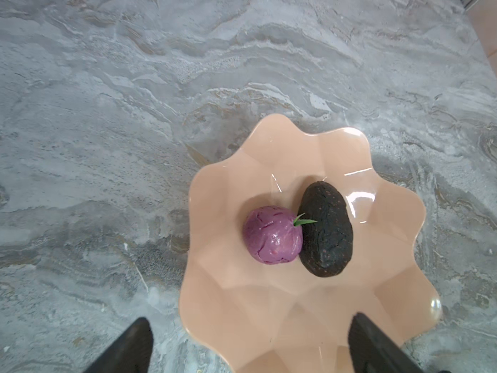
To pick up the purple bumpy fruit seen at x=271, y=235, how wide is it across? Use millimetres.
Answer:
Approximately 56 millimetres
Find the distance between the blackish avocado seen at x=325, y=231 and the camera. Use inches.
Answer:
Approximately 9.0 inches
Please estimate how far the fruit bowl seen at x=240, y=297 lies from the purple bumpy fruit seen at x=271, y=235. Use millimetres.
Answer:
Approximately 63 millimetres
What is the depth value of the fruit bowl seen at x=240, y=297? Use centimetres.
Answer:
Approximately 22.4 centimetres
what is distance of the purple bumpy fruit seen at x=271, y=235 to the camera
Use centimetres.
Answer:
Approximately 21.4 centimetres
